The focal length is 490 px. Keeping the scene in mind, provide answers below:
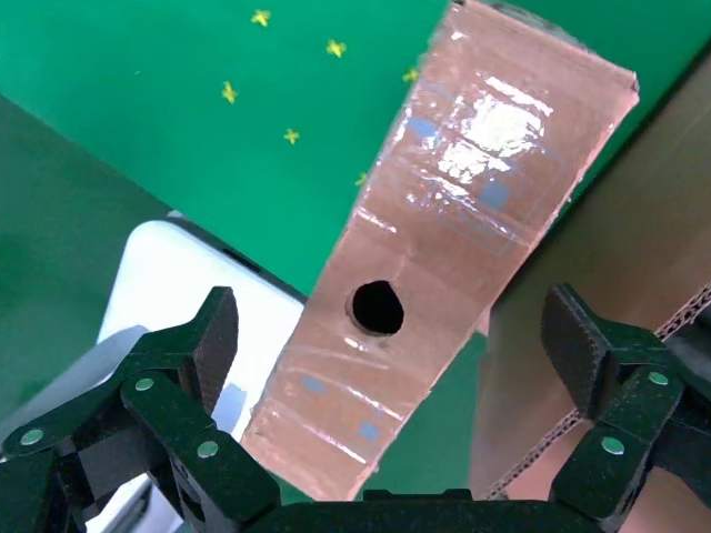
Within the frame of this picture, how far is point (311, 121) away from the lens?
0.37 m

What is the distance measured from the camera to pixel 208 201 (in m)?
0.43

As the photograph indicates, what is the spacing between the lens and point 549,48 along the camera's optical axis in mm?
115

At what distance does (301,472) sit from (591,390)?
0.382ft

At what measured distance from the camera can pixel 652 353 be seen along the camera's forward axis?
4.33 inches

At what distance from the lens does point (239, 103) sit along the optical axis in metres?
0.38

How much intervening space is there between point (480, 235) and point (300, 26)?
27.4 centimetres

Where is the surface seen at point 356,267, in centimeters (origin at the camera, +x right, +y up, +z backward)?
(0.0, 0.0, -15.2)

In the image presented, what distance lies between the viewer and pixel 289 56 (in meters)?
0.36

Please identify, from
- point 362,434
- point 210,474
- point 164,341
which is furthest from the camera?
point 362,434

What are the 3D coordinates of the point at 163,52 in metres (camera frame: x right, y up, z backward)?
(-0.152, 0.170, -0.385)

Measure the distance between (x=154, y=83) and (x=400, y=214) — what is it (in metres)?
0.34

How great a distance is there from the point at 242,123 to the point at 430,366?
29.8cm

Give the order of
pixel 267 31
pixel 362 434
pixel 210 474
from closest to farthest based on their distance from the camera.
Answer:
pixel 210 474 < pixel 362 434 < pixel 267 31

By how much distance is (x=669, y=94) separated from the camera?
0.956 feet

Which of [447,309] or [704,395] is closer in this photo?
[704,395]

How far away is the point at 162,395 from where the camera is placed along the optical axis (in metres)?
0.10

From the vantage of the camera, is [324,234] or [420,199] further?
[324,234]

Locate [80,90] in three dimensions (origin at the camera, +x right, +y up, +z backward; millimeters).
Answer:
(-240, 154, -424)

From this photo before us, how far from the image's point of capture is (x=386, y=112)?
35.2 centimetres

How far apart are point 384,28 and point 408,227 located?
24.0 cm

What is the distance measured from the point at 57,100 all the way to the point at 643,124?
0.47 metres
